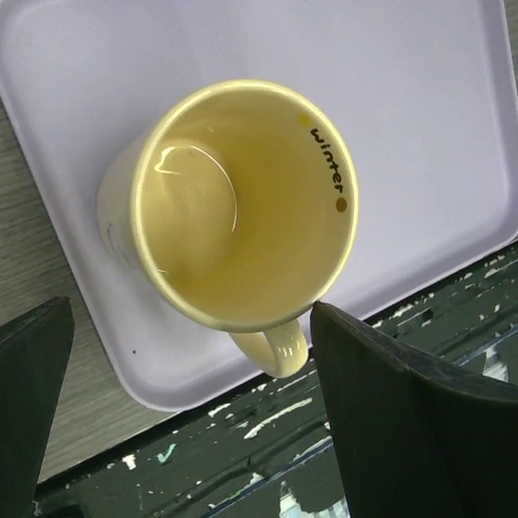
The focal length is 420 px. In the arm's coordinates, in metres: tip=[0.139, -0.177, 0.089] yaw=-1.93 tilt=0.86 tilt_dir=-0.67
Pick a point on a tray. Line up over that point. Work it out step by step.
Tray: pixel (410, 78)
Spot straight below the gripper: (190, 308)
Gap right in the image ≈ 0.170 m
Gap up in the image ≈ 0.124 m
Image right, in the arm's axes = (cos(yaw), sin(yaw)) = (cos(-1.93), sin(-1.93)) = (-0.352, -0.936)
Image up, in the arm's axes = (-sin(yaw), cos(yaw)) = (0.936, -0.352)
Move = gap right × image right + gap up × image up = 0.170 × (-0.352, -0.936) + 0.124 × (0.936, -0.352) = (0.056, -0.203) m
Goal = tip + move = (0.139, -0.177) + (0.056, -0.203) = (0.195, -0.380) m
Distance to move = √(0.056² + (-0.203)²) = 0.211 m
Lined up before the move (within 0.02 m)? 0.211 ≥ 0.02, so no
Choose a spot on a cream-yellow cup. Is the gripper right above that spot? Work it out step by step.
Cream-yellow cup: pixel (229, 204)
Spot straight below the gripper: (190, 308)
Gap right in the image ≈ 0.045 m
Gap up in the image ≈ 0.040 m
Image right, in the arm's axes = (cos(yaw), sin(yaw)) = (cos(-1.93), sin(-1.93)) = (-0.352, -0.936)
Image up, in the arm's axes = (-sin(yaw), cos(yaw)) = (0.936, -0.352)
Move = gap right × image right + gap up × image up = 0.045 × (-0.352, -0.936) + 0.040 × (0.936, -0.352) = (0.022, -0.056) m
Goal = tip + move = (0.139, -0.177) + (0.022, -0.056) = (0.161, -0.233) m
Distance to move = √(0.022² + (-0.056)²) = 0.060 m
Lined up (within 0.02 m)? 0.060 ≥ 0.02, so no
